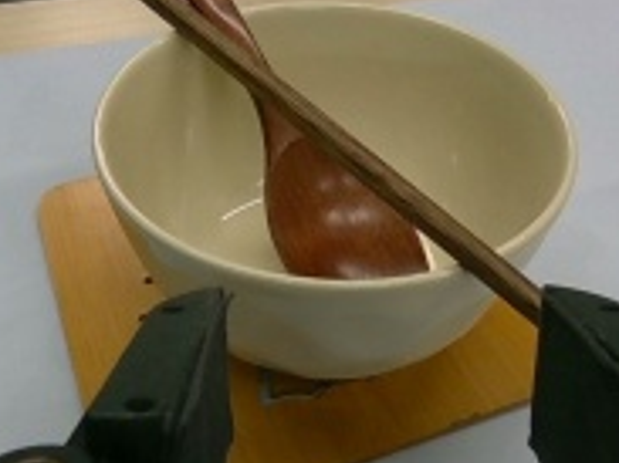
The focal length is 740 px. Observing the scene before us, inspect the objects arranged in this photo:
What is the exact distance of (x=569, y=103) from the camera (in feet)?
1.06

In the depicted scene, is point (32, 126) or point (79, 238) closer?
point (79, 238)

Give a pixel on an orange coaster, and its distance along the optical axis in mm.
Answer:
[353, 427], 198 mm

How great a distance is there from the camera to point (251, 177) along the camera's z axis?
240 mm

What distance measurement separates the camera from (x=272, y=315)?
0.521 ft

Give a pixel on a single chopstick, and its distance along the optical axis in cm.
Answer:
(336, 140), 17.2 cm

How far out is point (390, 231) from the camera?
0.663 ft

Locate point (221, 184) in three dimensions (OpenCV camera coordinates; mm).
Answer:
(-27, -15, 234)

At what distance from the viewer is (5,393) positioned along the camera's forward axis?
8.16 inches

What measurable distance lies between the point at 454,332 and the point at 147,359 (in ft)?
0.36

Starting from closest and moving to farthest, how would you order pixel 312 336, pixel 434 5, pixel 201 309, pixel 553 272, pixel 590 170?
1. pixel 201 309
2. pixel 312 336
3. pixel 553 272
4. pixel 590 170
5. pixel 434 5

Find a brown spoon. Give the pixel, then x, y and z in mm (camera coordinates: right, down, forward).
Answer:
[326, 204], at (5, -7, 203)

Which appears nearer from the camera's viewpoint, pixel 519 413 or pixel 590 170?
pixel 519 413

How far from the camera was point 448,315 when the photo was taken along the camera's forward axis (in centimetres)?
16.5

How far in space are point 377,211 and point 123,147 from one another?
0.07 m

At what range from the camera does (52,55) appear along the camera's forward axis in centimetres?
34.2

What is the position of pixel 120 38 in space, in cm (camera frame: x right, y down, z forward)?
(-9.8, -9.9, 39.2)

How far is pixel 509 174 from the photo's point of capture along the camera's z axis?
0.21 m

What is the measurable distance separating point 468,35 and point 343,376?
0.358 feet

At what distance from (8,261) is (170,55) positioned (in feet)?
0.30
